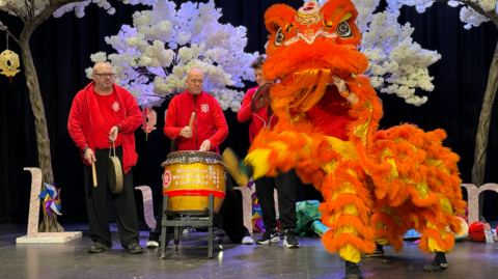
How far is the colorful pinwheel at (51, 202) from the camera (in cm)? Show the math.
Opposite edges: (46, 183), (49, 217)
Real span ≈ 33.6 cm
Span in the image = √((49 − 46)² + (217 − 183)²) = 34 px
Focal length ≈ 490 px
Depth = focal length × real span / span in the image = 490 × 33.6 / 34 = 484.2 cm
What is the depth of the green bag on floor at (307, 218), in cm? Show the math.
Opposite edges: (307, 200), (307, 235)
Real span ≈ 33.8 cm
Span in the image = 235 − 200 = 35 px
Depth = focal length × real span / span in the image = 490 × 33.8 / 35 = 473.2 cm
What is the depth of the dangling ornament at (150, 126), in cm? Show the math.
Opposite edges: (147, 106), (147, 140)
Real span ≈ 34.3 cm
Span in the image = 140 − 106 = 34 px
Depth = focal length × real span / span in the image = 490 × 34.3 / 34 = 494.3 cm
